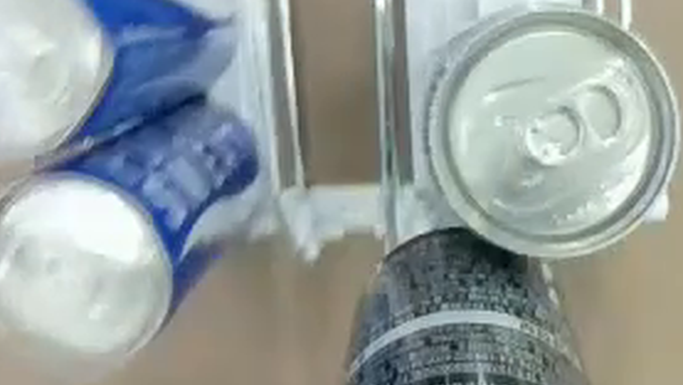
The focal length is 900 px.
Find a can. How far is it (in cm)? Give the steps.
Location: (553, 122)
Edges: (552, 8), (552, 255)
Apparent span = 255 − 8 = 247 px
Physical span ≈ 6.3 cm
Distance from the camera = focal length × physical span ÷ apparent span = 900 × 6.3 ÷ 247 = 23.0 cm
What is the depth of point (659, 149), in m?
0.23
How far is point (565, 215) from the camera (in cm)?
23.0
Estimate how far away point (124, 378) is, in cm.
36.8
